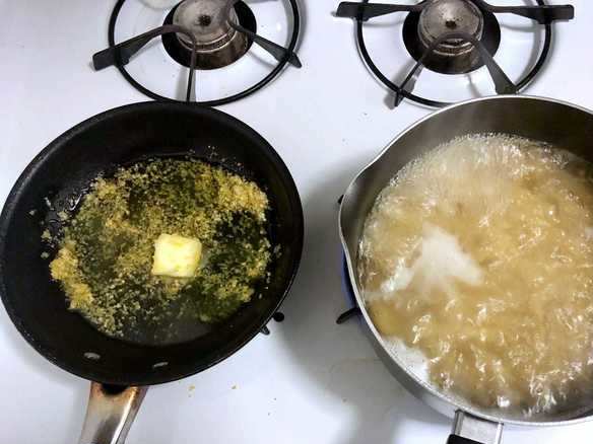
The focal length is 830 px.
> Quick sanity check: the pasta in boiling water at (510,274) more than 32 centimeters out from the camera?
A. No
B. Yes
B
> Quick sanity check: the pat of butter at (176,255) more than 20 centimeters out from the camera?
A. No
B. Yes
B
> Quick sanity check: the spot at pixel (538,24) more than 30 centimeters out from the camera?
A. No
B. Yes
B
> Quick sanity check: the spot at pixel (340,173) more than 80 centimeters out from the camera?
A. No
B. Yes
A
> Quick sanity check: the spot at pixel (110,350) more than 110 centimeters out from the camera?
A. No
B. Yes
A
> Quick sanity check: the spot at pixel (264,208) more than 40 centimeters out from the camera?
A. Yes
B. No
A
